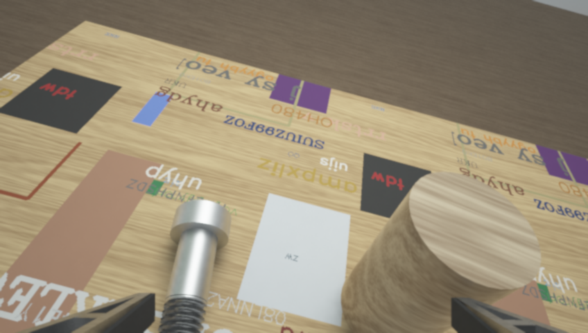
How far left or right of the fingertips is the cylinder located at (439, 257)?
Answer: 47 millimeters right.
Going 30 millimeters along the direction the fingers point: short of the bolt located at (193, 263) still?
Answer: Yes.
Sideways and up-down adjustment to point the claw at the point at (243, 329)?
Answer: 29 millimeters left; 33 millimeters down.
